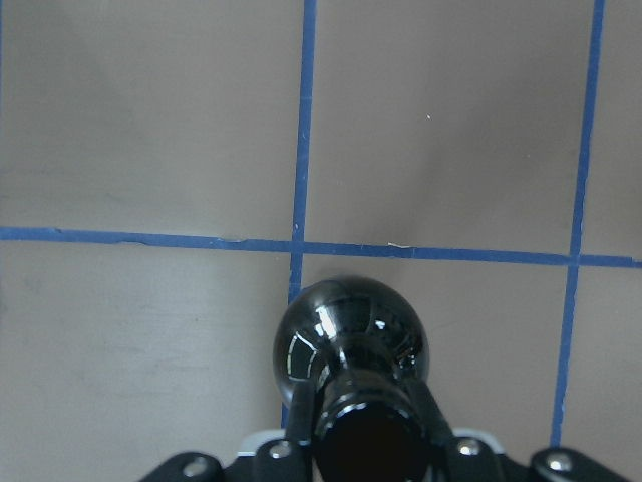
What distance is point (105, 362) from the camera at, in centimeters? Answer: Somewhere near 38.1 cm.
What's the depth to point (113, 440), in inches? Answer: It's 15.2 in away.
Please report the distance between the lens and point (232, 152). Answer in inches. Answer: I'd say 14.8 in.
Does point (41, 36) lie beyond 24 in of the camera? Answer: nope
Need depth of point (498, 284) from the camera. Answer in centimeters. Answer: Roughly 40.1 cm.
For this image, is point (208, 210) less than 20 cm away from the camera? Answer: nope
